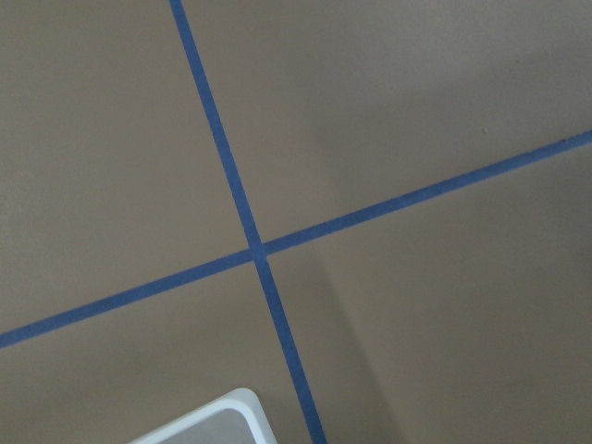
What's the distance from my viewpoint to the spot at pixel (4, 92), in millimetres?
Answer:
About 347 millimetres from the camera.
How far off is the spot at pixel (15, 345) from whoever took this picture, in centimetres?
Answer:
30.9 centimetres, roughly.
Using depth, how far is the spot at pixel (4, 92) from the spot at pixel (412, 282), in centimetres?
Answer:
About 35.9 centimetres, straight-line.
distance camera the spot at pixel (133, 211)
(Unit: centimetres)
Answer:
It's roughly 33.1 centimetres from the lens.
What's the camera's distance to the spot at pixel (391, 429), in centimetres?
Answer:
Maybe 30.4 centimetres.
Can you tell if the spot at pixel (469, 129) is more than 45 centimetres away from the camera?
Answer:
no
